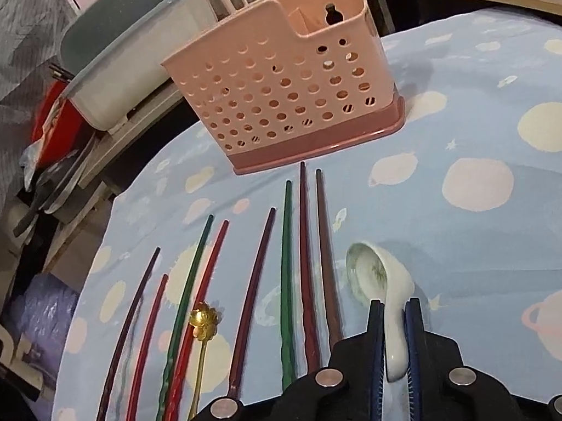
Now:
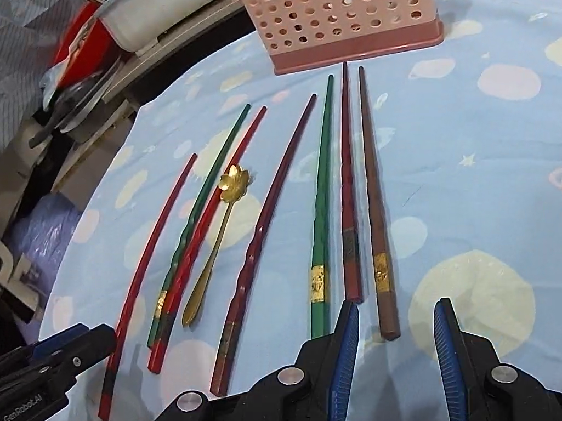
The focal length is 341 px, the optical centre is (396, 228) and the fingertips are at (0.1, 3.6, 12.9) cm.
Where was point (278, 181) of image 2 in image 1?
[245, 321]
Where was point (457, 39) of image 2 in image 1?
[419, 121]
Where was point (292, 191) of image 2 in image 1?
[259, 336]
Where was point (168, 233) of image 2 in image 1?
[151, 365]
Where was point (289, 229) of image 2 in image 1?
[261, 383]
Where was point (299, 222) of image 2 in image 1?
[269, 376]
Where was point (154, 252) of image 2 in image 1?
[142, 383]
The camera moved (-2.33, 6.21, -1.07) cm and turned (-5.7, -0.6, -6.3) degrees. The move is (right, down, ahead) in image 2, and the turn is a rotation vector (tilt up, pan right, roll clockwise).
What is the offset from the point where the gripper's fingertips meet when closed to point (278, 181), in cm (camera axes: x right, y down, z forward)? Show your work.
Same point in image 1: (245, 321)
Lens distortion: too large to triangulate
Depth by eye ≈ 21.5 cm
Right of the camera ≈ -7.8 cm
Down from the camera ≈ -3.1 cm
Offset = (right, down, depth) − fingertips = (-7.8, -3.1, 21.5) − (0.1, 3.6, 12.9) = (-7.9, -6.7, 8.6) cm
Would closing now pinch that exact spot? no
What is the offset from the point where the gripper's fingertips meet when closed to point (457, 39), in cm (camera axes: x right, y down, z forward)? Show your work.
Same point in image 1: (419, 121)
Lens distortion: too large to triangulate
Depth by eye ≈ 28.0 cm
Right of the camera ≈ 5.6 cm
Down from the camera ≈ -17.6 cm
Offset = (right, down, depth) − fingertips = (5.6, -17.6, 28.0) − (0.1, 3.6, 12.9) = (5.5, -21.2, 15.1) cm
Would closing now pinch that exact spot? no
